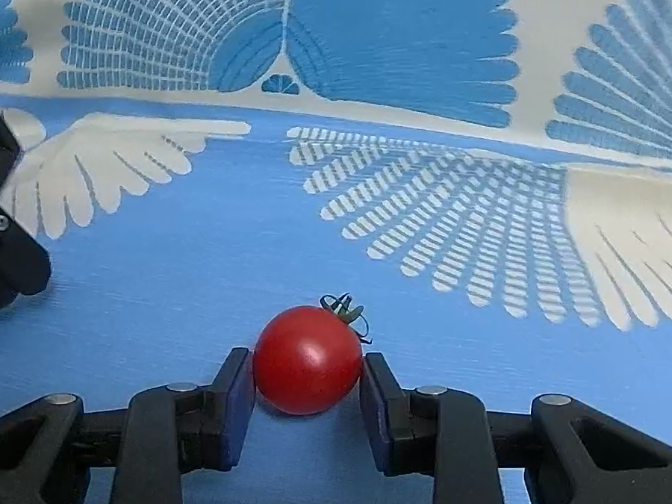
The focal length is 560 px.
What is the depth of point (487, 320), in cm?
19.5
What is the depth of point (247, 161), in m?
0.279
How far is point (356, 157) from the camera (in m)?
0.282
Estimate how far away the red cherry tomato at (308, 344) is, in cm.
14.5
